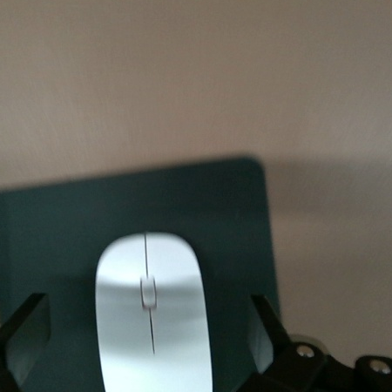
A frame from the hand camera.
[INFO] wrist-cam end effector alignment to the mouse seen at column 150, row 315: right: 0.000 m, down: 0.004 m
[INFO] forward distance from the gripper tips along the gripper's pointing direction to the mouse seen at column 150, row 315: 0.008 m
